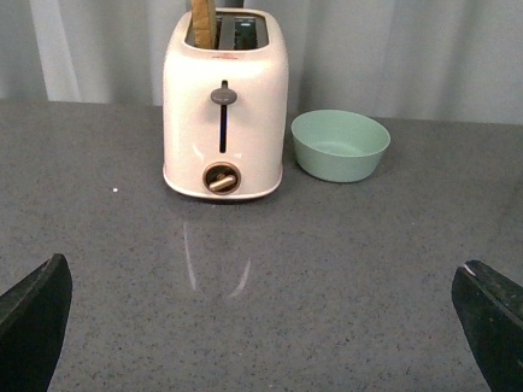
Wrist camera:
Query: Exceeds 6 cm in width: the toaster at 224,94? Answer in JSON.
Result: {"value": true}
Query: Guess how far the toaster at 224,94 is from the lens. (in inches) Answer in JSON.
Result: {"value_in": 17.3}
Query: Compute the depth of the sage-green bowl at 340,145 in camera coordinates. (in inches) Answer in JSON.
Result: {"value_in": 25.5}
